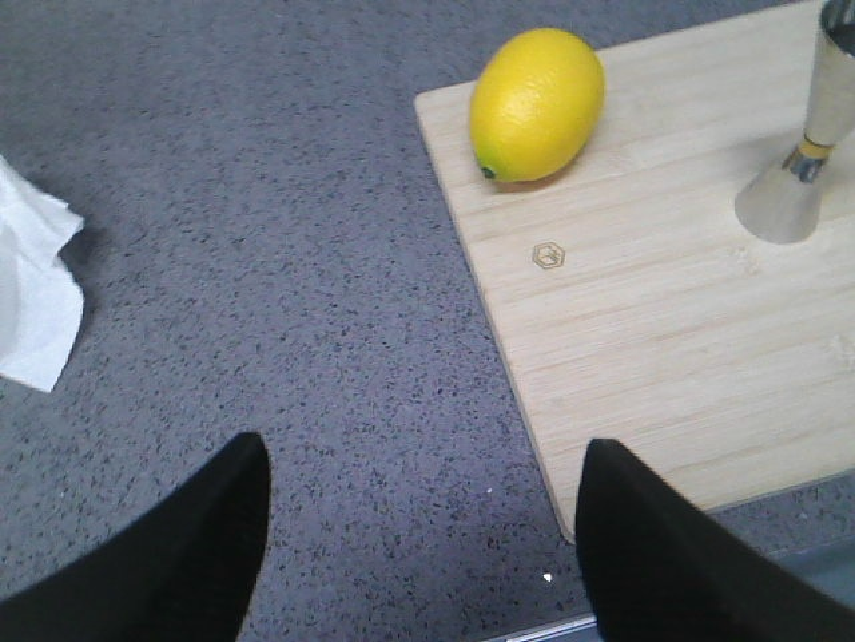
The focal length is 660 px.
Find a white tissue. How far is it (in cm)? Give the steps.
Position in the image: (40, 293)
Edges: (41, 193), (41, 389)
Size in the image = 389 - 193 = 196 px
True size: about 11.2 cm
Depth = focal length * true size / size in the image = 660 * 11.2 / 196 = 37.7 cm
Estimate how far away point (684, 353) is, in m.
0.321
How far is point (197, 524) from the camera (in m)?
0.083
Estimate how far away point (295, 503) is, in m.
0.313
